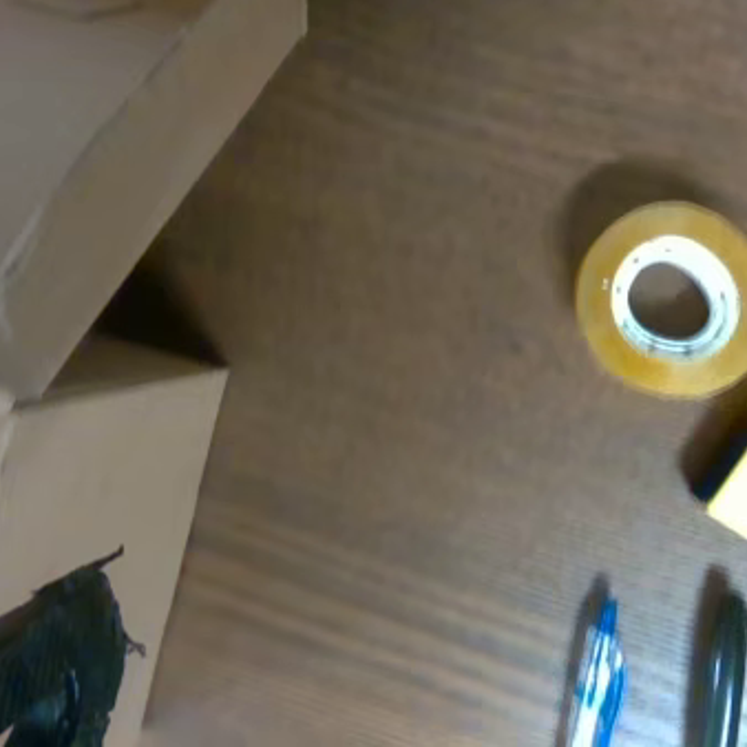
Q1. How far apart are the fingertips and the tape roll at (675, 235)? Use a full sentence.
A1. From the end effector fingertips to the tape roll it is 141 millimeters.

